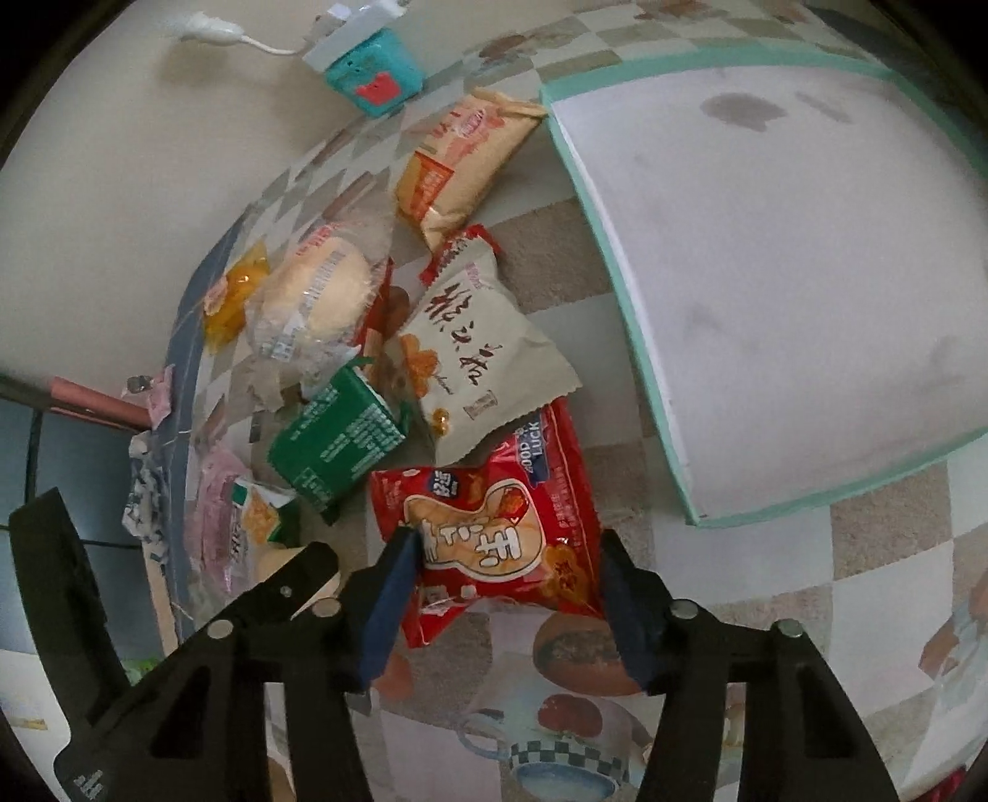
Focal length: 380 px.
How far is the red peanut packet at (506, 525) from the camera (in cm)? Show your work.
Physical size ~ 5.4 cm
Opposite edges: (424, 546), (592, 504)
Size in pixels = sqrt((592 - 424)**2 + (546 - 504)**2) = 173 px
Depth = focal length * physical size / size in pixels = 380 * 5.4 / 173 = 11.9 cm
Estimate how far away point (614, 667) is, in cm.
11.5
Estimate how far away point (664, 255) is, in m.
0.13
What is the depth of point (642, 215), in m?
0.14
